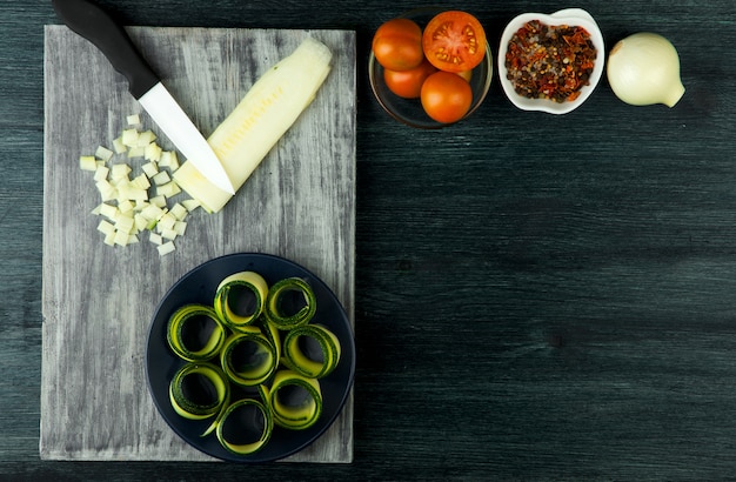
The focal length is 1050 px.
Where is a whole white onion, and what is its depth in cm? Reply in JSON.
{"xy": [646, 71], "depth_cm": 103.2}
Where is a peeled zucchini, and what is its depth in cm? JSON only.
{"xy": [260, 121], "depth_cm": 103.3}
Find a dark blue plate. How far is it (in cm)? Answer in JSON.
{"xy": [205, 295], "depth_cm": 101.9}
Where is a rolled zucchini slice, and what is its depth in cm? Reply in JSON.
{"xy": [200, 393], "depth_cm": 100.4}
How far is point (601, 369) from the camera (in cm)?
108.5
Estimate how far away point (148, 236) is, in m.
1.05
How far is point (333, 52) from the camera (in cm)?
104.7
